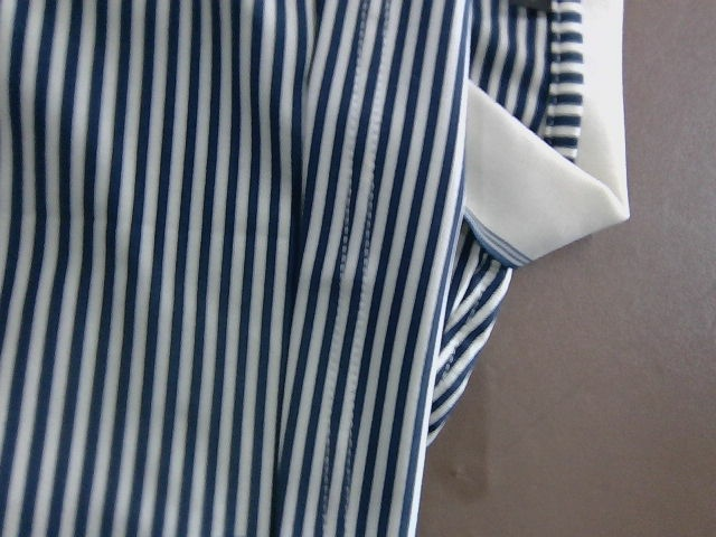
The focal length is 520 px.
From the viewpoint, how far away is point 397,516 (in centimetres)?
14.6

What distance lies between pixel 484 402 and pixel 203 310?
0.094 metres

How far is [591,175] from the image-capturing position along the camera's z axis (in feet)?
0.542

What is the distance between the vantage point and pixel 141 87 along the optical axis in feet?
0.467

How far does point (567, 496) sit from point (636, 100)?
0.459 ft

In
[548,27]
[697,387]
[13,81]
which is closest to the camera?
[13,81]

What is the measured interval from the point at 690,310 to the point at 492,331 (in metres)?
0.079

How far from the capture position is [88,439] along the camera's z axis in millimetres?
141

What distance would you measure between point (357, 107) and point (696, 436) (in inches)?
6.67

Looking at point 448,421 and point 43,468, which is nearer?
point 43,468

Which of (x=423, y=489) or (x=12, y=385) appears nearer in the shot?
(x=12, y=385)

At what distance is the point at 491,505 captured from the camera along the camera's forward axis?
0.558 ft

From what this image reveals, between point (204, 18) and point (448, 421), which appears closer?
point (204, 18)

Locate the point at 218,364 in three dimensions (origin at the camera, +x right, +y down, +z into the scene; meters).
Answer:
(-0.040, 0.028, 0.148)

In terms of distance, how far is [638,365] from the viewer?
18.3 cm

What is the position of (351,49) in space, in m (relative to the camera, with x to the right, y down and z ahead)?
(-0.002, -0.061, 0.145)

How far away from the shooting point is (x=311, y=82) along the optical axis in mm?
144

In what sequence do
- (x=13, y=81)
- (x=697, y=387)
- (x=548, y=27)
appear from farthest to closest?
(x=697, y=387)
(x=548, y=27)
(x=13, y=81)

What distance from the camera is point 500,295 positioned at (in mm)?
165

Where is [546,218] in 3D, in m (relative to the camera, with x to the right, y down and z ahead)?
(0.057, -0.015, 0.159)

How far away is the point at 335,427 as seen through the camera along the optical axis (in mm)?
147

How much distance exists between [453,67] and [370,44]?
0.079 feet

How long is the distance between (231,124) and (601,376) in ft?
0.484
